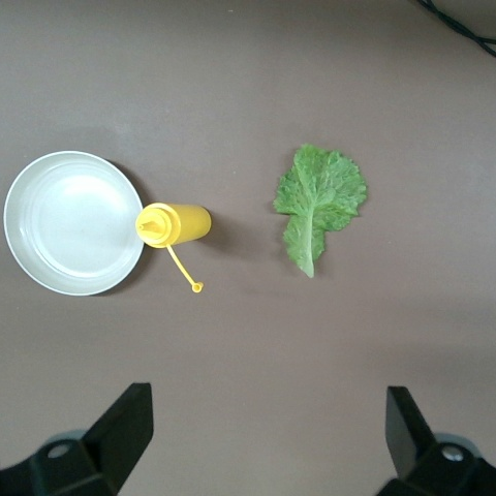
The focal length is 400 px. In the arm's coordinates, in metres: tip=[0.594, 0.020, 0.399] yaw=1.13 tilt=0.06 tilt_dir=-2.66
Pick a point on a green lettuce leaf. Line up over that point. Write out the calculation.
Green lettuce leaf: pixel (320, 193)
Where the gripper would land: (301, 271)
Offset right in the image ~ 0.025 m
Offset up in the image ~ 0.104 m
Image right, in the arm's axes = (cos(yaw), sin(yaw)) = (cos(1.13), sin(1.13)) = (0.427, 0.904)
Image up, in the arm's axes = (-sin(yaw), cos(yaw)) = (-0.904, 0.427)
Move = offset right * image right + offset up * image up = 0.025 * (0.427, 0.904) + 0.104 * (-0.904, 0.427) = (-0.083, 0.067) m
New position = tip + move = (0.594, 0.020) + (-0.083, 0.067) = (0.511, 0.087) m
Length of the move = sqrt((-0.083)**2 + 0.067**2) = 0.107 m
Lined up to begin with (within 0.02 m)? 0.107 >= 0.02, so no
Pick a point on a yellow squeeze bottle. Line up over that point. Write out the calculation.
Yellow squeeze bottle: pixel (164, 224)
Where the gripper would land: (301, 271)
Offset right in the image ~ -0.139 m
Offset up in the image ~ 0.066 m
Image right, in the arm's axes = (cos(yaw), sin(yaw)) = (cos(1.13), sin(1.13)) = (0.427, 0.904)
Image up, in the arm's axes = (-sin(yaw), cos(yaw)) = (-0.904, 0.427)
Move = offset right * image right + offset up * image up = -0.139 * (0.427, 0.904) + 0.066 * (-0.904, 0.427) = (-0.119, -0.097) m
New position = tip + move = (0.594, 0.020) + (-0.119, -0.097) = (0.475, -0.077) m
Length of the move = sqrt((-0.119)**2 + (-0.097)**2) = 0.154 m
Lined up to begin with (within 0.02 m)? 0.154 >= 0.02, so no
